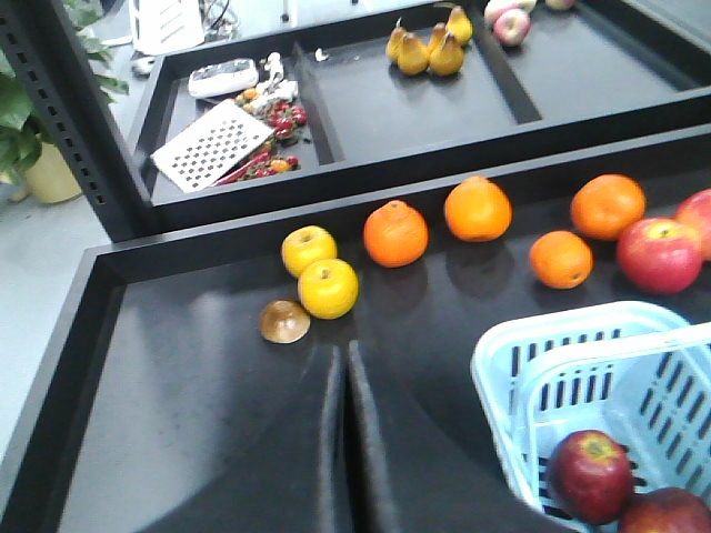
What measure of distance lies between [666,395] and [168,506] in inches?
20.09

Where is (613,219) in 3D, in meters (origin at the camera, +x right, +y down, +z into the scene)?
(0.362, -0.034, 0.741)

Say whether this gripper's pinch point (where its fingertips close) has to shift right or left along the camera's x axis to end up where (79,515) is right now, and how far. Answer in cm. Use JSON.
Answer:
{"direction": "left", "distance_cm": 28.2}

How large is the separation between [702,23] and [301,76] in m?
0.92

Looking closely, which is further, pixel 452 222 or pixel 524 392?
pixel 452 222

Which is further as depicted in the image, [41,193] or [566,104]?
[41,193]

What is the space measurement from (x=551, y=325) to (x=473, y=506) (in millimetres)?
496

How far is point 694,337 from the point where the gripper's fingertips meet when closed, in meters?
0.32

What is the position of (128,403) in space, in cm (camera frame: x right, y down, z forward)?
(-27.0, 20.1, 69.8)

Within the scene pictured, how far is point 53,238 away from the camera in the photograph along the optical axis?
215.0 centimetres

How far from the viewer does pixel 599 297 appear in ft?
2.35

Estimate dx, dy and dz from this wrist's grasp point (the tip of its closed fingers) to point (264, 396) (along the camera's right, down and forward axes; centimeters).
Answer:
(-9.6, 15.7, 55.6)

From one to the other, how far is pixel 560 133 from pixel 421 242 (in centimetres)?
34.6

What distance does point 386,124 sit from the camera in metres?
1.14

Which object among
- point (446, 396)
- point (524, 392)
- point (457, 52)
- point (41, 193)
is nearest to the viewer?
point (524, 392)

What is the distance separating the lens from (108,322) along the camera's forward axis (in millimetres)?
813

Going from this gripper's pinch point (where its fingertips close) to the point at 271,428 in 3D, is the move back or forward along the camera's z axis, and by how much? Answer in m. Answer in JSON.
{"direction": "back", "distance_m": 0.036}

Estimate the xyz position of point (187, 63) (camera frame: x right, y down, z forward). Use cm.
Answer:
(-40.6, -47.3, 144.5)

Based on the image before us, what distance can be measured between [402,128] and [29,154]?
5.059 ft

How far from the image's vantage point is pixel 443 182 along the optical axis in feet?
2.76

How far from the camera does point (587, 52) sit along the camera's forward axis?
123.6 cm

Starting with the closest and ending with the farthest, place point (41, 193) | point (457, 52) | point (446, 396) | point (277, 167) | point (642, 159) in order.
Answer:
point (446, 396), point (642, 159), point (277, 167), point (457, 52), point (41, 193)

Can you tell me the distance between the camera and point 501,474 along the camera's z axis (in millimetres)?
568

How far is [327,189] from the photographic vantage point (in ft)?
3.08

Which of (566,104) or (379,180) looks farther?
(566,104)

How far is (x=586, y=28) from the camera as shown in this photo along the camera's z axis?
133.2cm

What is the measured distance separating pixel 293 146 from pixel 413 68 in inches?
14.10
